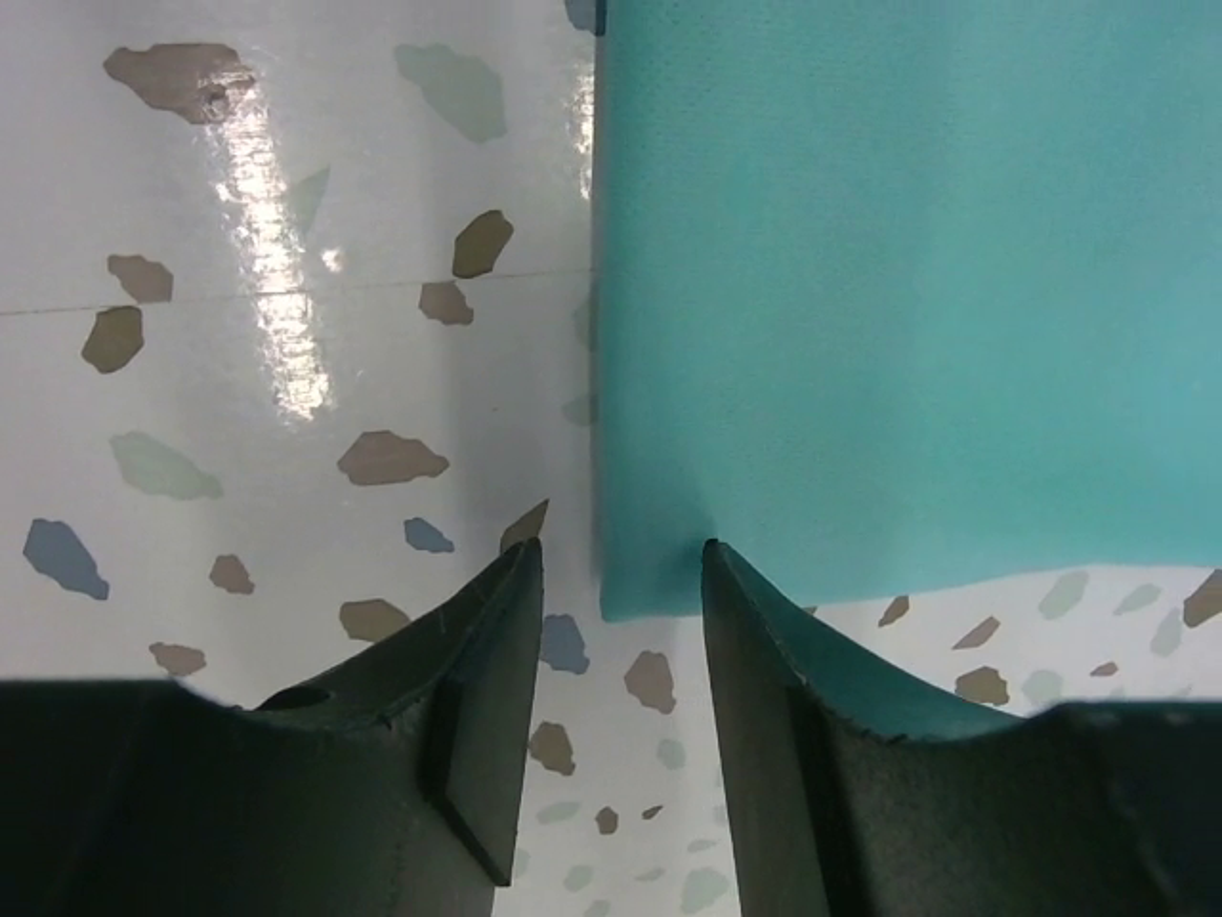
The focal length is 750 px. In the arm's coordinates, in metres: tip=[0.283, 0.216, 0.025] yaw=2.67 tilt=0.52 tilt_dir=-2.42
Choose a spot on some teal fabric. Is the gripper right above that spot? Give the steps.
Teal fabric: at (909, 297)
Going straight down, the gripper lands at: (604, 524)
Offset right in the picture: about 0.065 m
Offset up in the picture: about 0.047 m
Picture right, in the arm's axes = (cos(yaw), sin(yaw)) = (cos(2.67), sin(2.67)) = (-0.891, 0.454)
Picture up, in the arm's axes = (-sin(yaw), cos(yaw)) = (-0.454, -0.891)
Move = offset right * picture right + offset up * picture up = 0.065 * (-0.891, 0.454) + 0.047 * (-0.454, -0.891) = (-0.079, -0.012) m
Target = tip + move = (0.283, 0.216) + (-0.079, -0.012) = (0.204, 0.204) m
Length of the move = sqrt((-0.079)^2 + (-0.012)^2) = 0.080 m
Lined up (within 0.02 m)? 0.080 >= 0.02, so no
